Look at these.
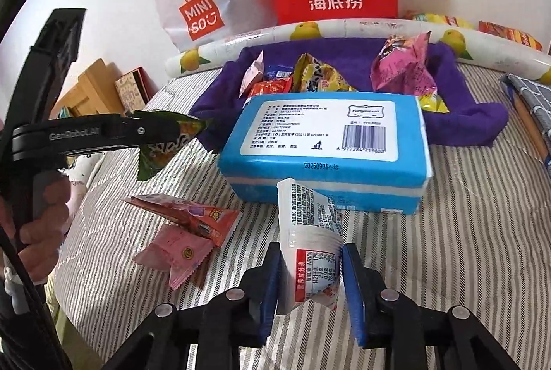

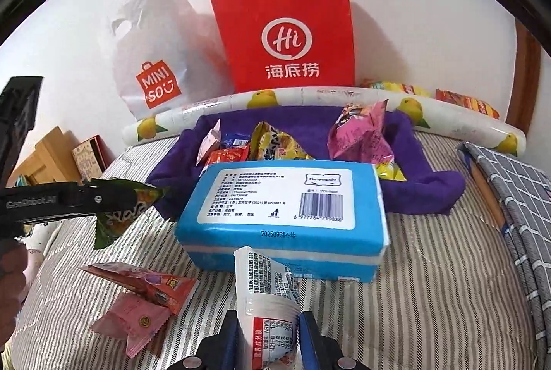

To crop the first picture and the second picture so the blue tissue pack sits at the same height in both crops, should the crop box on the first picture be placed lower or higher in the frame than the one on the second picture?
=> higher
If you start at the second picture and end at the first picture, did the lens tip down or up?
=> down
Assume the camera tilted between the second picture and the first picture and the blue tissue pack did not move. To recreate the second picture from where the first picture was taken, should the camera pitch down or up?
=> up
